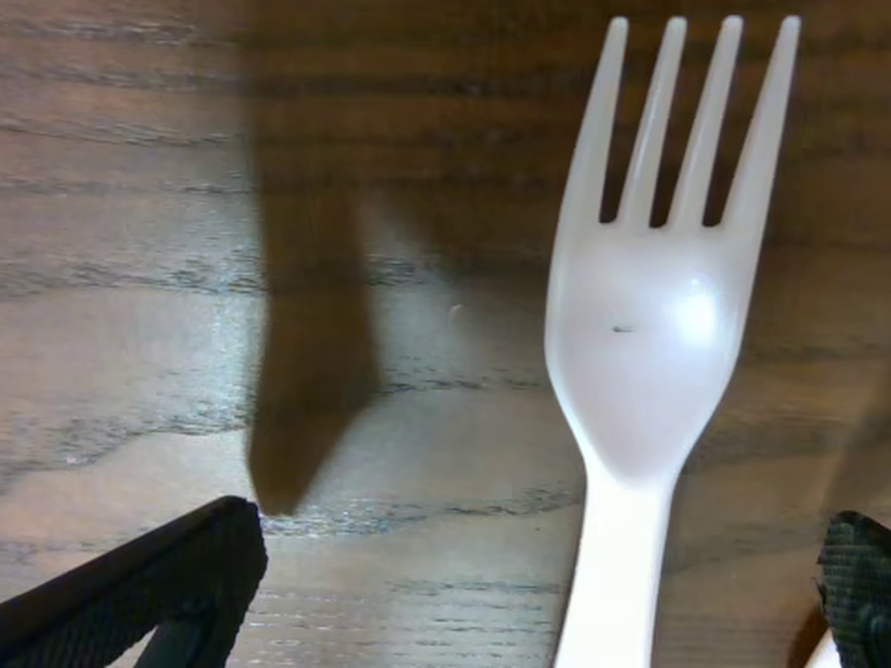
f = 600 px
| estimated depth of the fork at pixel (x=650, y=284) | 0.077 meters |
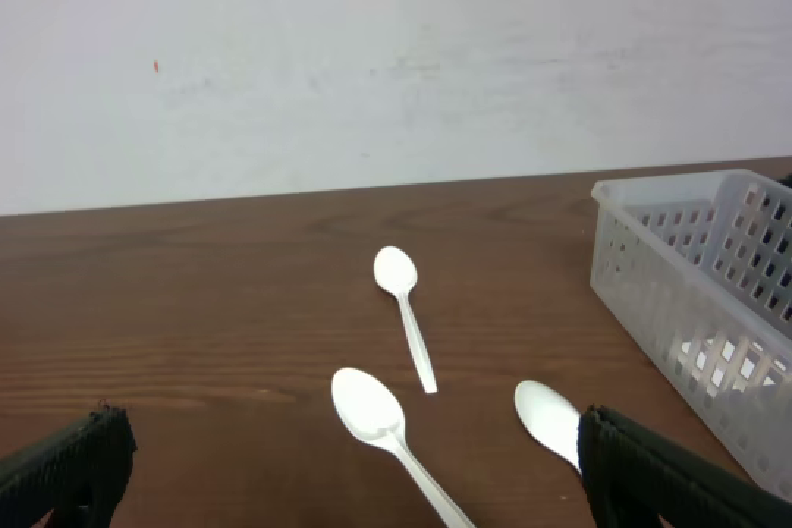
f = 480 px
| estimated depth of the white plastic spoon at pixel (x=549, y=417) | 0.288 meters |
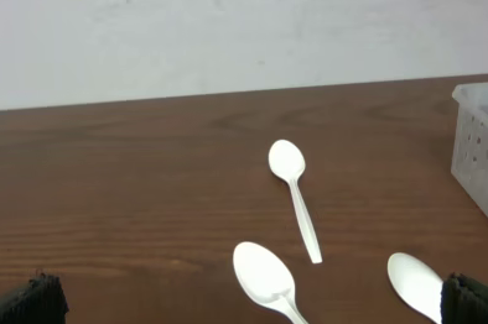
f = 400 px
| estimated depth of the white plastic spoon at pixel (x=416, y=283) | 0.288 meters |
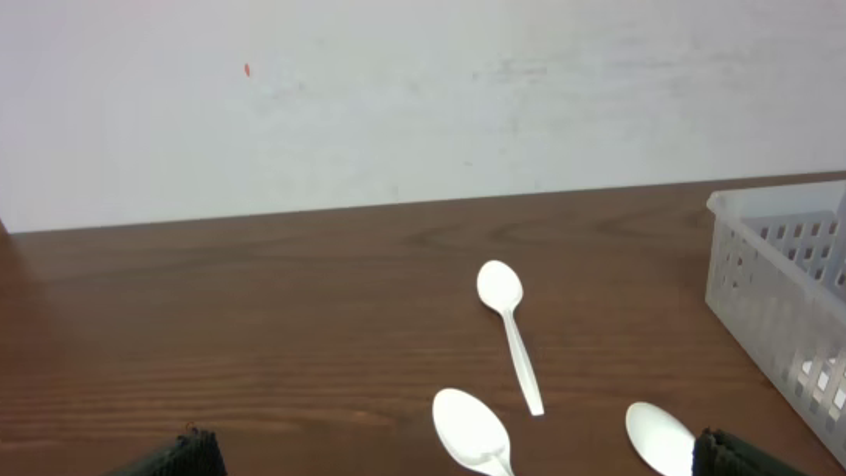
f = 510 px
| estimated depth of the basket at pixel (x=783, y=258) | 0.292 meters |
